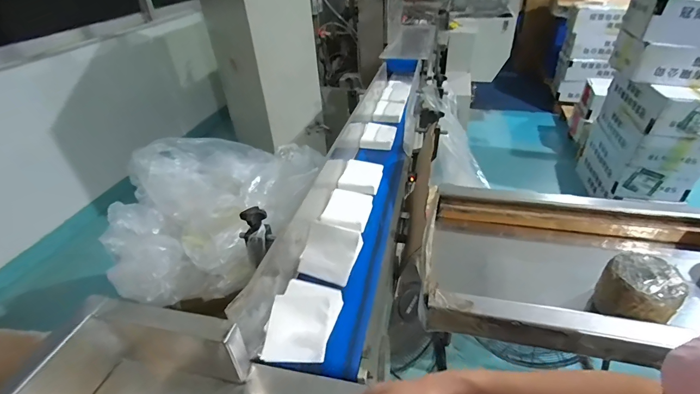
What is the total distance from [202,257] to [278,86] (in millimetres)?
1085

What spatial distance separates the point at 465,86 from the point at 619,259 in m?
2.063

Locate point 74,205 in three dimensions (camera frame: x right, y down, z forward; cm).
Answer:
(-174.0, 5.6, 226.0)

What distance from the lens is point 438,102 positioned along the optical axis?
4.005 ft

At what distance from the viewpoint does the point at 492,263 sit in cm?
62.5

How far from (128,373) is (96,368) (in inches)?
1.72

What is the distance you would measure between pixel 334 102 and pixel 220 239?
1.756 meters

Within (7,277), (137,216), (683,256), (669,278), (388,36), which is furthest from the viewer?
(7,277)

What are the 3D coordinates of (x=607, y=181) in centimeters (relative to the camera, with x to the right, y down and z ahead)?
(154.3, -9.4, 211.4)

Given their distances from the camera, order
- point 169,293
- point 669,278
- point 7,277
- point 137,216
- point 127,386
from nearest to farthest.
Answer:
1. point 669,278
2. point 127,386
3. point 169,293
4. point 137,216
5. point 7,277

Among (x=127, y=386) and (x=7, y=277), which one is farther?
(x=7, y=277)

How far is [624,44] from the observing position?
1896 millimetres

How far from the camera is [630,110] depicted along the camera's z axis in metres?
1.918

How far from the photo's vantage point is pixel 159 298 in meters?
0.855

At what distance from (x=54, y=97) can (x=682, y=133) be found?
3381 millimetres

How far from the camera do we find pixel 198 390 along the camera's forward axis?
492 millimetres

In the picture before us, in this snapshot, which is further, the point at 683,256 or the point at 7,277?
the point at 7,277

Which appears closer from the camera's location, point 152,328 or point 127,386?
point 152,328

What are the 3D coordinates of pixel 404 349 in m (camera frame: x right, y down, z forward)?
(0.208, 0.576, 1.340)

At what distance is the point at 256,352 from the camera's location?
0.534 metres

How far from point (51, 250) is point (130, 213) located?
1.658 m

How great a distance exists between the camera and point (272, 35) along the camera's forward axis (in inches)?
61.94

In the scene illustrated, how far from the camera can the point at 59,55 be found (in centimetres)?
206.5
